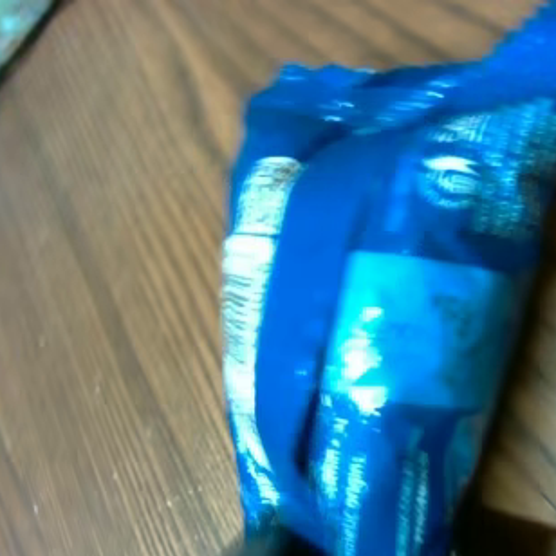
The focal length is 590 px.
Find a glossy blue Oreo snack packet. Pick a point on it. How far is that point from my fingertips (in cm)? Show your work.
Where the fingertips would meet: pixel (360, 537), depth ≈ 9.5 cm
Glossy blue Oreo snack packet: pixel (396, 168), depth ≈ 6.7 cm
Forward = object depth − fingertip depth = 6.7 − 9.5 = -2.8 cm
Right of the fingertips ≈ 0.4 cm
Down from the fingertips ≈ -5.2 cm
Total distance = √(forward² + right² + down²) = √((-2.8)² + 0.4² + (-5.2)²) = 5.9 cm
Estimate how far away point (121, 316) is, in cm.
16.6
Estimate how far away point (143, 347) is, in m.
0.159
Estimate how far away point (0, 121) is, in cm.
22.9
